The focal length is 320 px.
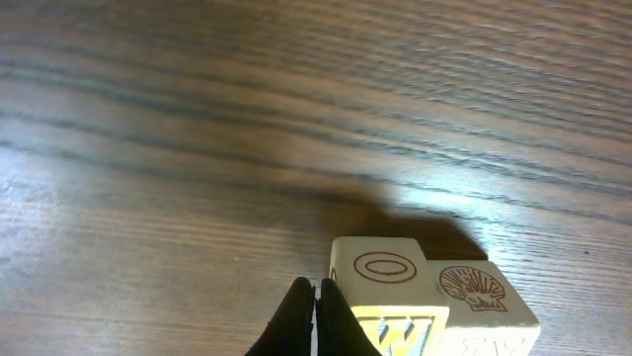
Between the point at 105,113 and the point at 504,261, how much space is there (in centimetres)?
14.4

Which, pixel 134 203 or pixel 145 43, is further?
pixel 134 203

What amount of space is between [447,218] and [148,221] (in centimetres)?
10.1

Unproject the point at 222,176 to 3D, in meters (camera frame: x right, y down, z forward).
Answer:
(-0.028, 0.000, 0.099)

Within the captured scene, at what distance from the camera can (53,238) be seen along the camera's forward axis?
10.6 cm

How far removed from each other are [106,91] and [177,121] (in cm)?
2.0

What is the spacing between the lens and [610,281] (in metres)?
0.129

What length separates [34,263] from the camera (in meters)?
0.110

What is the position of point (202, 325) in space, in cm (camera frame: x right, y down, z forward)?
(-4.4, 6.0, 12.8)

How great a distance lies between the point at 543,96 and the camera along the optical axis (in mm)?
94

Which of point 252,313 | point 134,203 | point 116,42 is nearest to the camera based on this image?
point 116,42

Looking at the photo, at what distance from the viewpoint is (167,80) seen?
0.086m

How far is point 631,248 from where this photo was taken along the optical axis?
12.2 centimetres

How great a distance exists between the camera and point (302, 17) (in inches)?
3.18

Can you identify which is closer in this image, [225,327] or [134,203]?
[134,203]

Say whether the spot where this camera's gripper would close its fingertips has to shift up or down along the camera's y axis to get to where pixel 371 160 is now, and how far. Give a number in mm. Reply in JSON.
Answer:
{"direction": "up", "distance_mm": 40}

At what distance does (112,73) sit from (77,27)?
0.012 metres

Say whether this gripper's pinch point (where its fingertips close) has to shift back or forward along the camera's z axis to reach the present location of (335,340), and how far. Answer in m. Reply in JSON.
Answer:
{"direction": "back", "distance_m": 0.035}

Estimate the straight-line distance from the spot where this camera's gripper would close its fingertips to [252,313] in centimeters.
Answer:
4.4

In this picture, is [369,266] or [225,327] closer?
[369,266]

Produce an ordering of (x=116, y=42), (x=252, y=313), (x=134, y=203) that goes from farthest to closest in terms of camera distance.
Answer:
1. (x=252, y=313)
2. (x=134, y=203)
3. (x=116, y=42)

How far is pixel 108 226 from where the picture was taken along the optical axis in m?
0.105

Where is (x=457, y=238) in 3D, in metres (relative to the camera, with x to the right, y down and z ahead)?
(0.052, 0.022, 0.115)

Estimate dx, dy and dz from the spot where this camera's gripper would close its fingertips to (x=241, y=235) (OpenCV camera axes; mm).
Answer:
(-24, -15, 15)

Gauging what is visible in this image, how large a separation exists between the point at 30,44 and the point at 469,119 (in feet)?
0.395

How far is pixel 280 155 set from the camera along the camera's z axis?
0.318ft
